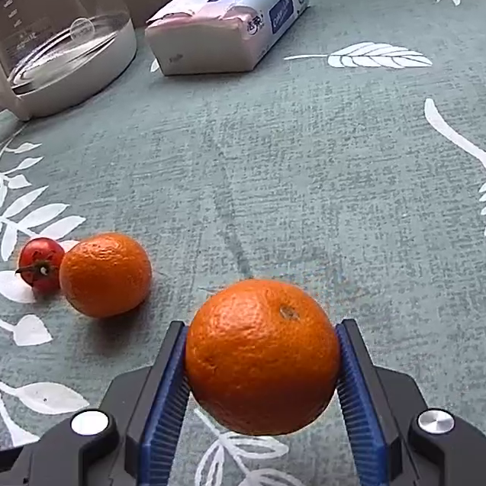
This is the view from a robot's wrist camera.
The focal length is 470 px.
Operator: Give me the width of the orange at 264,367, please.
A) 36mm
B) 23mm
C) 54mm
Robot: A) 36mm
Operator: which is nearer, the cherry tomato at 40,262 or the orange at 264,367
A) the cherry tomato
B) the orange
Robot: B) the orange
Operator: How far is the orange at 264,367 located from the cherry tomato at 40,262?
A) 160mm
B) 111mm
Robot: A) 160mm
